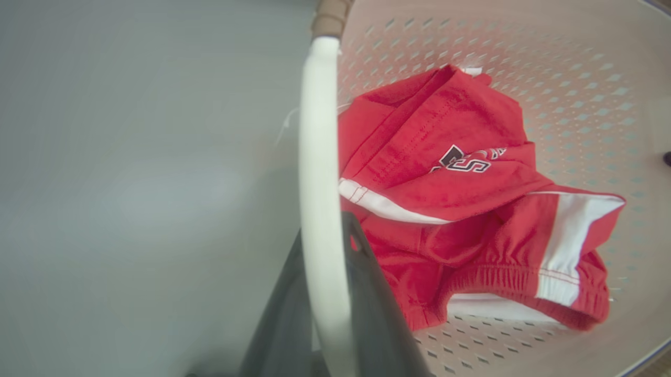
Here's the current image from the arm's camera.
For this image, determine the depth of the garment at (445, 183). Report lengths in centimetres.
~19 cm
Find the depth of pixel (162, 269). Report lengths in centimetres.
~21 cm
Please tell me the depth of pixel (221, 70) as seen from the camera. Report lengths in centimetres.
~23 cm
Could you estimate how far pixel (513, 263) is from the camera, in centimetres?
~17 cm
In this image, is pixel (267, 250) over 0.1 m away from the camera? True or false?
true
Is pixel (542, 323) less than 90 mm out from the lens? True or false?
false
